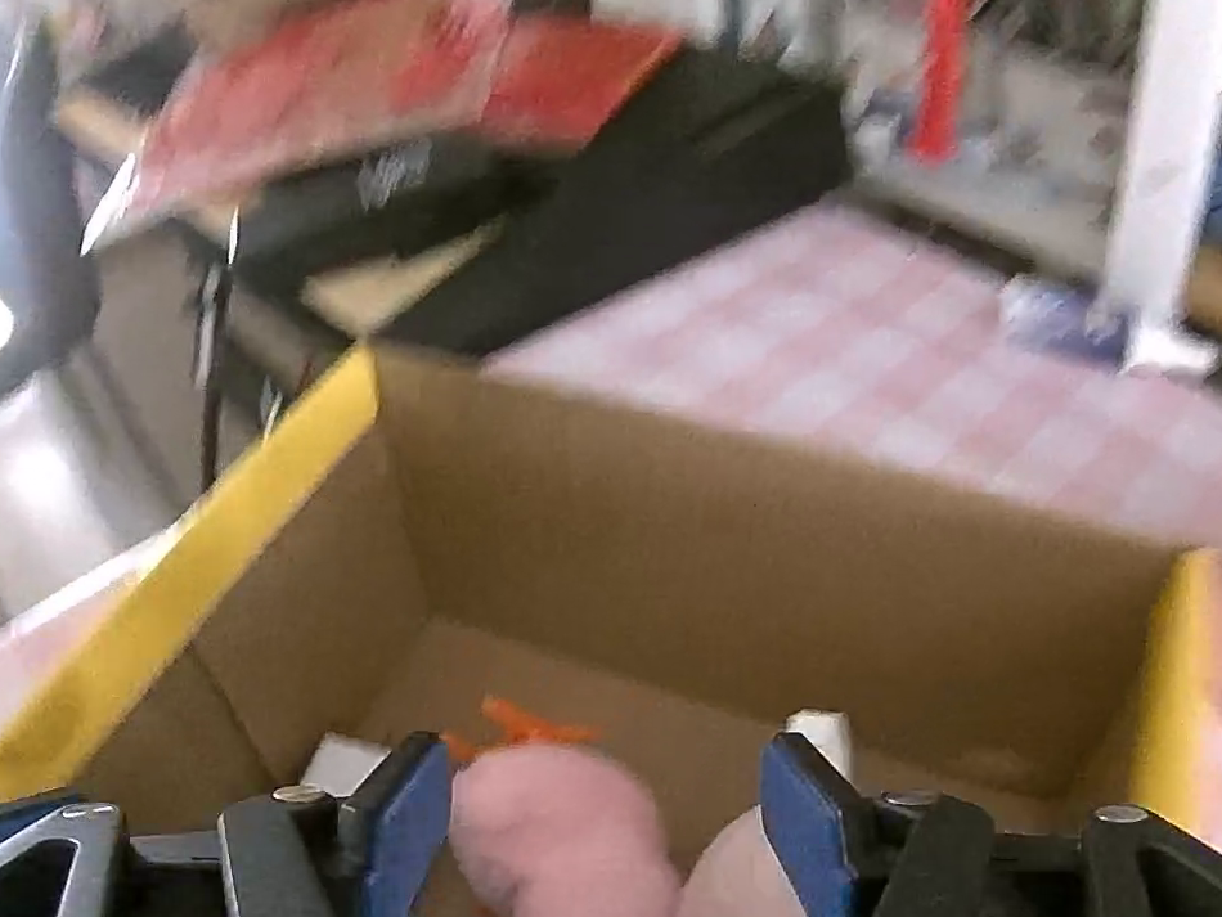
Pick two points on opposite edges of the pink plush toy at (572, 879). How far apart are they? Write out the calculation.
True size ≈ 4.6 cm
Opposite edges: (496, 913), (665, 839)
Size in the image = √((665 - 496)² + (913 - 839)²) = 184 px
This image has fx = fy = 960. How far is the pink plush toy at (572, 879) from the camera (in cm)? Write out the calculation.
Depth = focal length · true size / size in the image = 960 · 4.6 / 184 = 24.0 cm
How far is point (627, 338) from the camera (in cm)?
47.5
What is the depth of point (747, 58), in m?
0.584
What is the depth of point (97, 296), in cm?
125.3
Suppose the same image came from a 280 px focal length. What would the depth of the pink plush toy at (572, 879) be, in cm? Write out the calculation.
Depth = focal length · true size / size in the image = 280 · 4.6 / 184 = 7.0 cm
